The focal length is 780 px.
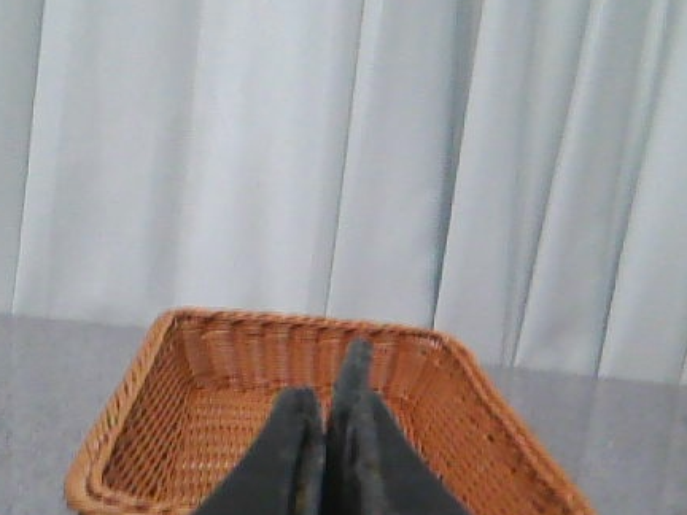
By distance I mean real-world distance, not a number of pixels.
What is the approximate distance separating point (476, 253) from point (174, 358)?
1.182ft

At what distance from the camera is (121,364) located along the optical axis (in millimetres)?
687

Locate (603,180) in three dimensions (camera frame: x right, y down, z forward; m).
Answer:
(0.271, -0.080, 0.821)

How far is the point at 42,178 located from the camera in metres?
0.77

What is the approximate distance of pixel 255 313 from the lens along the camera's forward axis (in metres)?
0.65

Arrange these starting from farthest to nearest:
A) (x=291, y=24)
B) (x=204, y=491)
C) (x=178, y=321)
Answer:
(x=291, y=24), (x=178, y=321), (x=204, y=491)

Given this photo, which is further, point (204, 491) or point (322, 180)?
point (322, 180)

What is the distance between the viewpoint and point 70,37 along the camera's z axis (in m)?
0.75

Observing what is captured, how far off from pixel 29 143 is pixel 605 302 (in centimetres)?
61.8

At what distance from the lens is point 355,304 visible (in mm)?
817

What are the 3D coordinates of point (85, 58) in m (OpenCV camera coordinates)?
(-0.247, -0.191, 0.751)

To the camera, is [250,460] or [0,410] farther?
[0,410]

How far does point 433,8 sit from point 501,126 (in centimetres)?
13.3

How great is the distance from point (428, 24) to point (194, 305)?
0.37 metres

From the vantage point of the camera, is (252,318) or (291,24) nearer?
(252,318)

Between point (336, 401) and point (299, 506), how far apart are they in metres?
0.03

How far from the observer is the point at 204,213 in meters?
0.79

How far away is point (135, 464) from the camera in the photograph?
16.31 inches

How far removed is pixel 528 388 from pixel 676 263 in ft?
0.72

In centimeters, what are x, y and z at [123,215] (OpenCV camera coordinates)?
(-22.2, -4.2, 78.4)

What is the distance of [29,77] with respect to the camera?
0.75m

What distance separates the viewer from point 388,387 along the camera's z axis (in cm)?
64.5

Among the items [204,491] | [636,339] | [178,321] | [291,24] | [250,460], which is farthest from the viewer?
[636,339]
